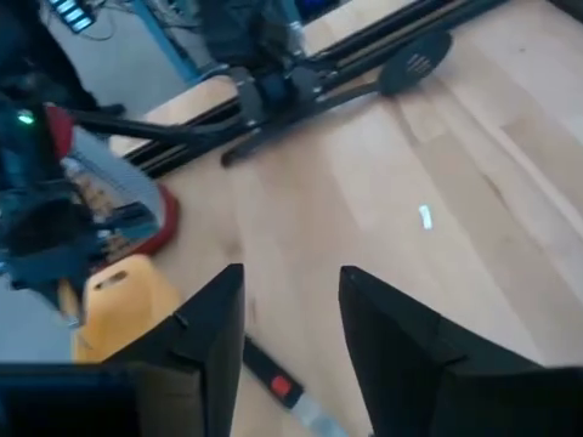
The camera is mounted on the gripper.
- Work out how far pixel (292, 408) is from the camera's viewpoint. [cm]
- Maybe 38.2 centimetres.
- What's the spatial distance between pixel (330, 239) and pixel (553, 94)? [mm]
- Roughly 293 millimetres.
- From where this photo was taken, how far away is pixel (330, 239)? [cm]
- About 46.3 centimetres.
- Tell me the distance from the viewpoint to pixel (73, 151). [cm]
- Somewhere near 42.9 centimetres.
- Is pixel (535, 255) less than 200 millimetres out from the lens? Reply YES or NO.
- NO
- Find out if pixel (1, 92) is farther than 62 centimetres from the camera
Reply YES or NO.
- NO
